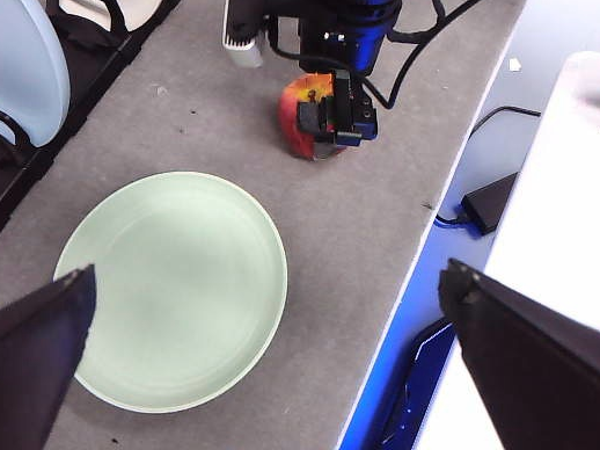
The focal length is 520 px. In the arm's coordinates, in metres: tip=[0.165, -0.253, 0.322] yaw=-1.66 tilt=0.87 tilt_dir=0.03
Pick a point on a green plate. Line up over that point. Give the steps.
Green plate: pixel (184, 249)
Spot straight below the gripper: (331, 404)
Error right in the image ≈ -0.125 m
Error up in the image ≈ 0.128 m
Image right, in the arm's axes = (cos(yaw), sin(yaw)) = (cos(-1.66), sin(-1.66)) = (-0.089, -0.996)
Image up, in the arm's axes = (-sin(yaw), cos(yaw)) = (0.996, -0.089)
Move = error right × image right + error up × image up = -0.125 × (-0.089, -0.996) + 0.128 × (0.996, -0.089) = (0.139, 0.113) m
New position = tip + move = (0.165, -0.253) + (0.139, 0.113) = (0.304, -0.140) m
Length of the move = √(0.139² + 0.113²) = 0.179 m
Lined up before moving (within 0.02 m)? 0.179 ≥ 0.02, so no
